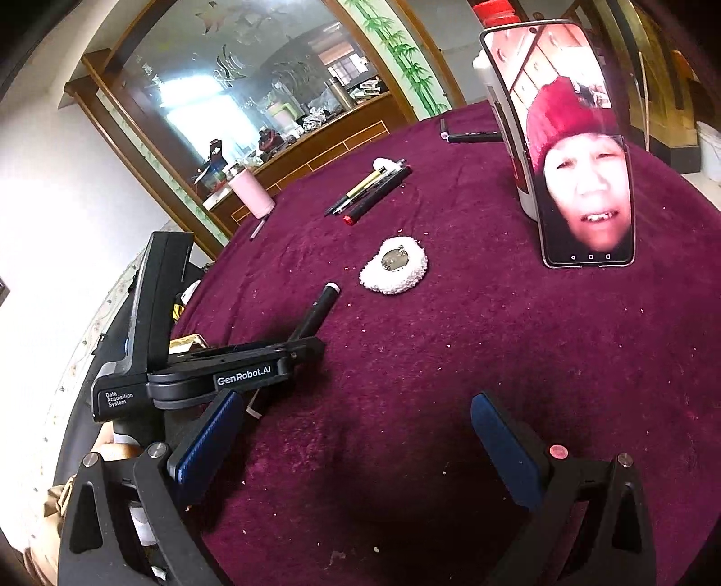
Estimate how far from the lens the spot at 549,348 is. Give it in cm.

13.3

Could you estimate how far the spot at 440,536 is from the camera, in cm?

10.0

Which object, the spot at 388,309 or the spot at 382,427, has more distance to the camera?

spot at 388,309

